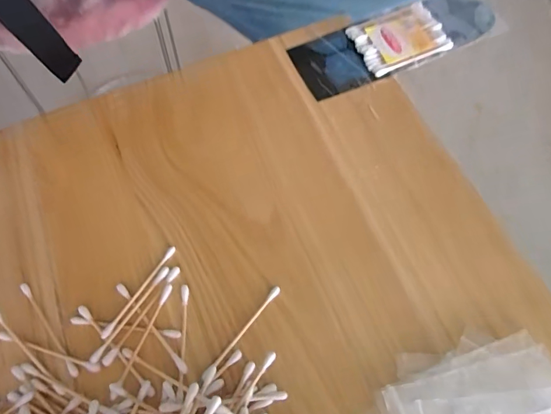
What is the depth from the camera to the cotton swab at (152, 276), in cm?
25.3
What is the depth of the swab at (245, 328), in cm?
24.2
